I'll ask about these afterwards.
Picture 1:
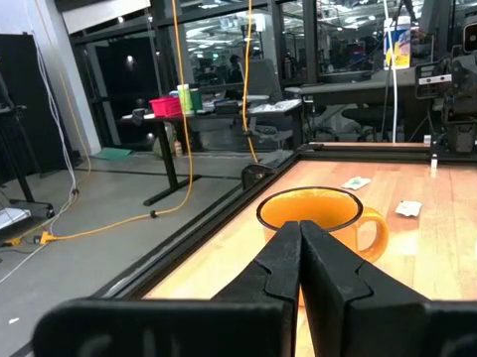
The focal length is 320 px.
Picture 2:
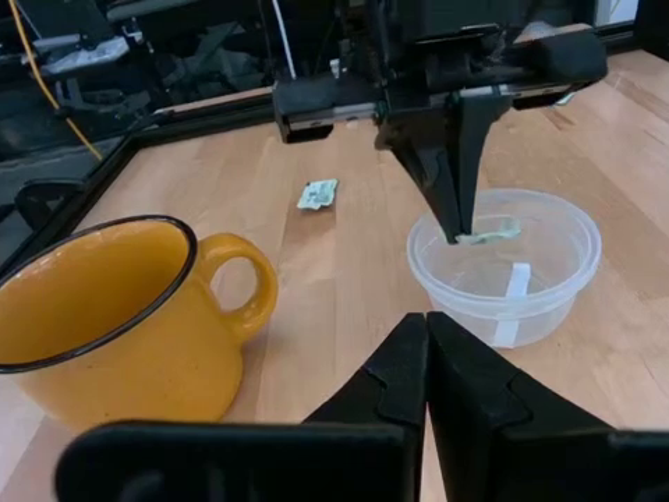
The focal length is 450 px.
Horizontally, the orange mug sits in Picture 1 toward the right.
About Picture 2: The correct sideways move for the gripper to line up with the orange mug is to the left.
